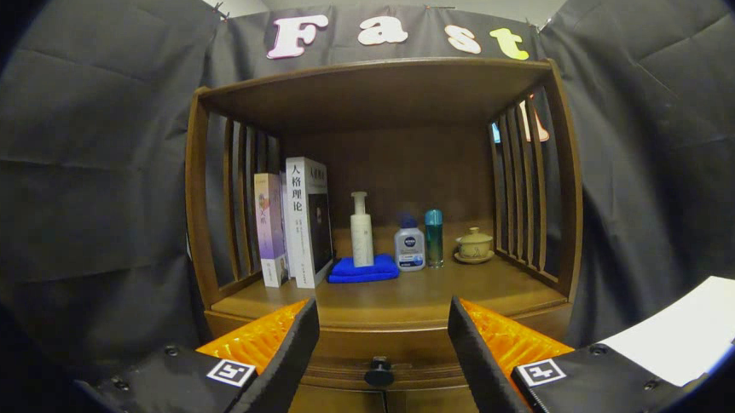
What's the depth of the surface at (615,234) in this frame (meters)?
0.698 m.
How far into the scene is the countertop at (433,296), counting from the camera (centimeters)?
40.7 cm.
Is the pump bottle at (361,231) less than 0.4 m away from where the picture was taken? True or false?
False.
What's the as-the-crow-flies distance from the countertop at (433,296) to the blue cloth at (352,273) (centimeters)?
16.5 cm.
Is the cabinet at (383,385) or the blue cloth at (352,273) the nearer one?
The cabinet.
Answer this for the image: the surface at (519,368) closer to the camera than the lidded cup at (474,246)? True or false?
True.
